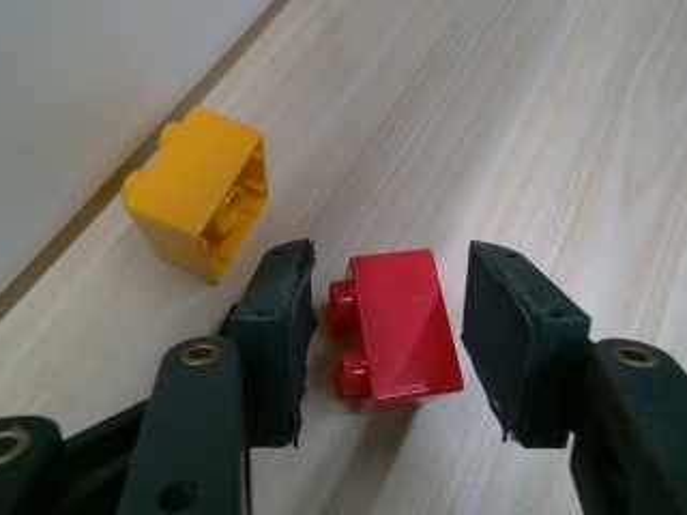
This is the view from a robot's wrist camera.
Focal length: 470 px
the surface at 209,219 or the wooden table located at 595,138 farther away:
The wooden table located at 595,138
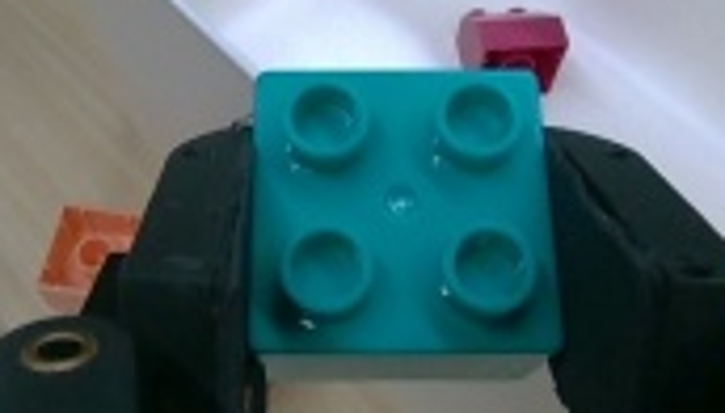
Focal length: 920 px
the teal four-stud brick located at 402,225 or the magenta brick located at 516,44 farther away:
The magenta brick
